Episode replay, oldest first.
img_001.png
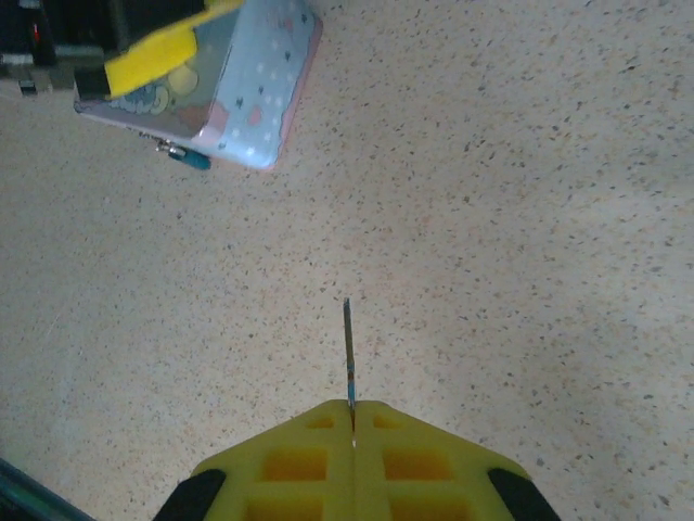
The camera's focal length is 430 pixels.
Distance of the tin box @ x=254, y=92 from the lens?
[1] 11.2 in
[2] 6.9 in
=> [1]
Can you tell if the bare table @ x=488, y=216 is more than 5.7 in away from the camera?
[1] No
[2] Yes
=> [2]
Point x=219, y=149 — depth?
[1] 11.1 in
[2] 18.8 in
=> [1]
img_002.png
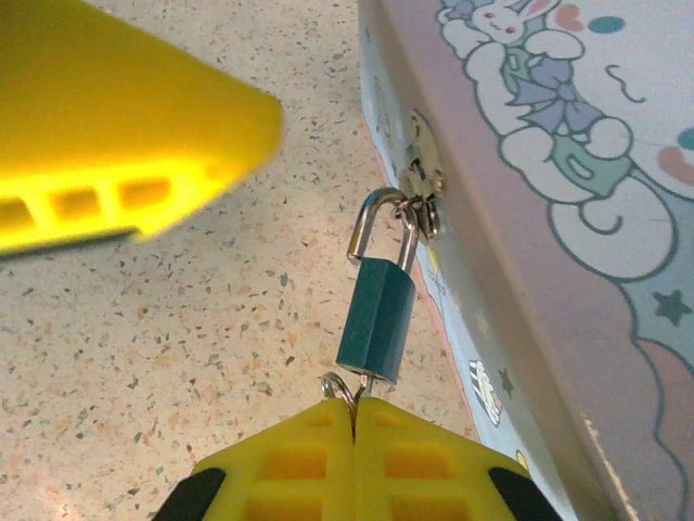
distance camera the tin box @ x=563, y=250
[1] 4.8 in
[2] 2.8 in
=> [2]
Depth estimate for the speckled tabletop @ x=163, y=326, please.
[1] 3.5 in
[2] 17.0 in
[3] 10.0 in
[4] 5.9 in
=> [4]
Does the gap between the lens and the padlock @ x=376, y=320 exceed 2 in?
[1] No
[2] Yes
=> [2]
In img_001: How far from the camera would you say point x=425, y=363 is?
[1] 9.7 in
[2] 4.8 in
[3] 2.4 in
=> [1]
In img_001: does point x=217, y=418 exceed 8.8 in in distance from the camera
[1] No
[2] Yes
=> [2]
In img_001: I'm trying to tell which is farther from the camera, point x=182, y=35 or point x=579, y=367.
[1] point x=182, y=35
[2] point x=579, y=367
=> [1]
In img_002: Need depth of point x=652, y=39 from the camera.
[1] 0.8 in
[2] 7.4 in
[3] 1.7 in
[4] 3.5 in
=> [4]
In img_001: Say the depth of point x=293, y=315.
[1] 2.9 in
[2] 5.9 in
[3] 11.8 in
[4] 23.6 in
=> [3]
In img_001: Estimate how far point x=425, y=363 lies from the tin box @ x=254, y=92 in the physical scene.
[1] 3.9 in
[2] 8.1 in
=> [2]
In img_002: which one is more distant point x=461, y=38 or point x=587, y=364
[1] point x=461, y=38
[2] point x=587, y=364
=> [1]
